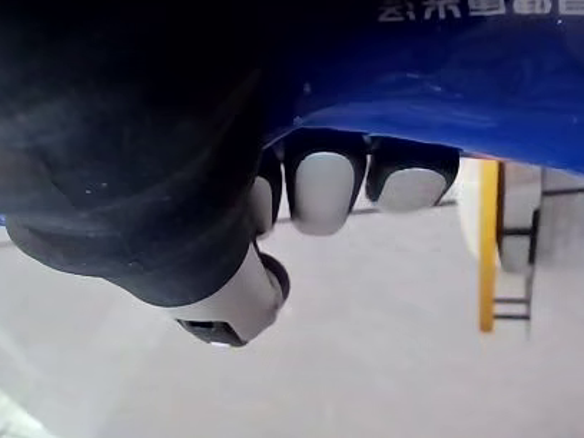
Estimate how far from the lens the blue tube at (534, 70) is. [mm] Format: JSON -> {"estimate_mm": 73}
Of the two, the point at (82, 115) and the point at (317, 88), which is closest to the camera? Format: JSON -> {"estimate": "point at (82, 115)"}
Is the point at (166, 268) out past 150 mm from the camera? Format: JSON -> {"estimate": false}
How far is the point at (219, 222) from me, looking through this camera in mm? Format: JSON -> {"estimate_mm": 71}
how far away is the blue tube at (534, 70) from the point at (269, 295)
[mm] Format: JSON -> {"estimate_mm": 71}
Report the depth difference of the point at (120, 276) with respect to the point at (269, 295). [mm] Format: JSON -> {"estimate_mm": -32}
